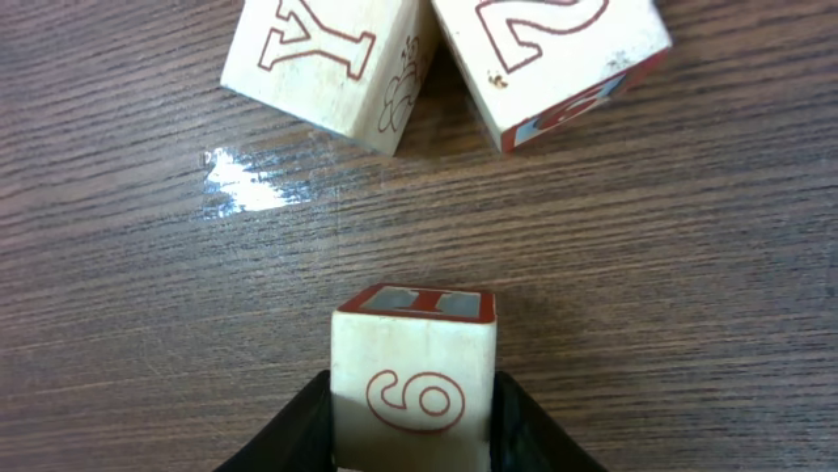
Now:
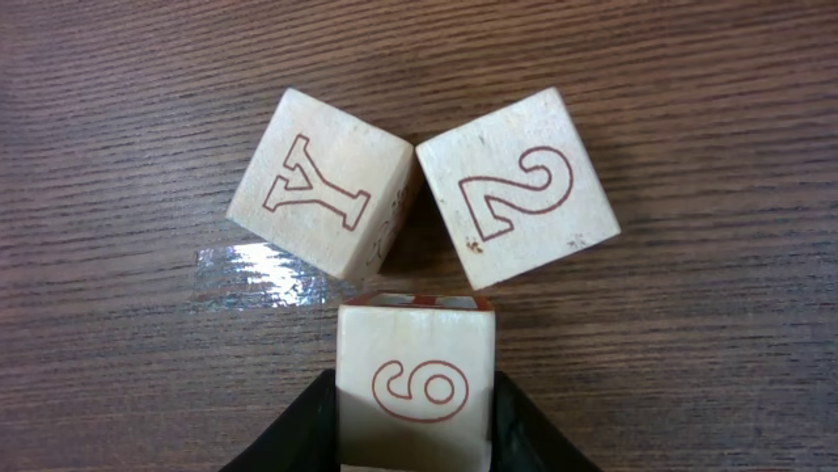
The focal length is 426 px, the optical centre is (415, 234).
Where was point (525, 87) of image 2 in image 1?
out of view
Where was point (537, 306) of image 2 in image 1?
[572, 175]
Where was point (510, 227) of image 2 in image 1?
[537, 53]
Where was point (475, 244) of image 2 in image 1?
[499, 78]
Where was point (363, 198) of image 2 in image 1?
[367, 41]
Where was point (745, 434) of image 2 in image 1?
[815, 296]
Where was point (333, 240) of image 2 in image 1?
[338, 94]
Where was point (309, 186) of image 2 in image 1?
[307, 36]
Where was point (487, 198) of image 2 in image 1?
[510, 22]
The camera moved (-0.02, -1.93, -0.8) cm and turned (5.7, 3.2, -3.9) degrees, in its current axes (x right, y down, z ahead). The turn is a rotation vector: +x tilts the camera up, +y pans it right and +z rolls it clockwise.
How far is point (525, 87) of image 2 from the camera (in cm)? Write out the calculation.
Match in image 1: out of view, so can't triangulate
Depth ≈ 10.9 cm
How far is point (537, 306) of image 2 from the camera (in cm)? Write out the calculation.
Match in image 1: (572, 175)
Lens distortion: small
Without the rotation = (572, 175) rotated by (-5.7, -3.2, 3.9) degrees = (547, 228)
Parallax in y = 228 − 306 = -78 px
Pixels from centre = 228 − 234 = -6 px
Depth = (focal length × move down − pixels from centre × move ahead) / parallax = (426 × (-1.93) − (-6) × (-0.8)) / (-78) = (-822.18 − 4.8) / (-78) = -826.98 / (-78) = 10.6 cm
